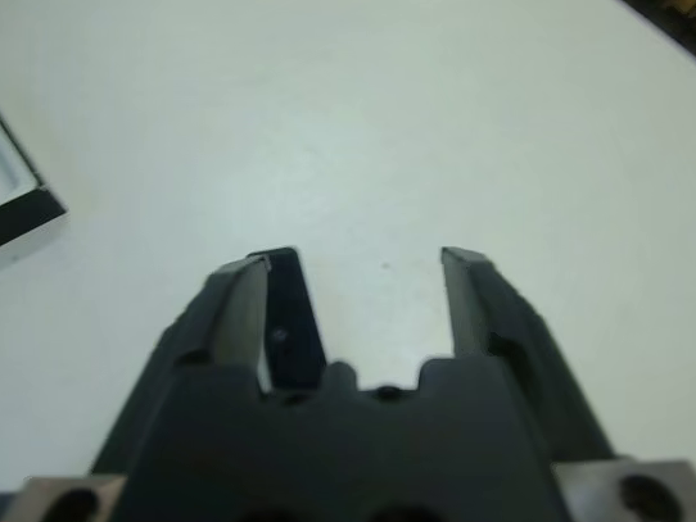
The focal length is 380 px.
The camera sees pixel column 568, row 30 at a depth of 0.347 m.
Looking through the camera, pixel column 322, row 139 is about 0.249 m away.
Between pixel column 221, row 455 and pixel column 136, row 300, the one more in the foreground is pixel column 221, row 455.
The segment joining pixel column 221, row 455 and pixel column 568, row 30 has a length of 0.436 m.
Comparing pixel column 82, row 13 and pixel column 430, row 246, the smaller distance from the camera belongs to pixel column 430, row 246.
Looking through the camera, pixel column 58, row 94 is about 0.233 m away.
